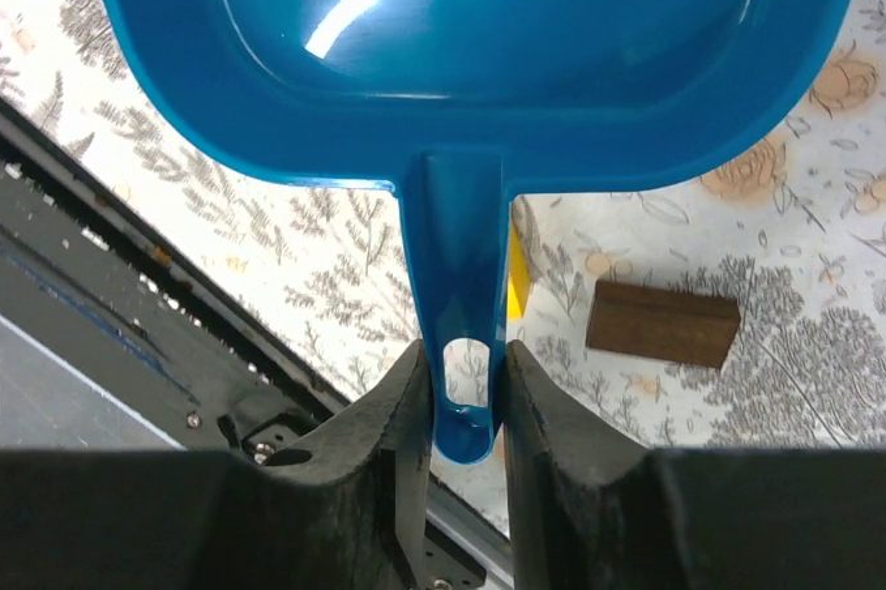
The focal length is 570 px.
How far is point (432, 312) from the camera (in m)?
0.118
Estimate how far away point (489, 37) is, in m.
0.111
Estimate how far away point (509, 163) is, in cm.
10.4
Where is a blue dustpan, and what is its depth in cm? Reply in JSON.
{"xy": [463, 86], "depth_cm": 11.6}
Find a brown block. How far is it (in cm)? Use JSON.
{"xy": [667, 325], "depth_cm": 23.9}
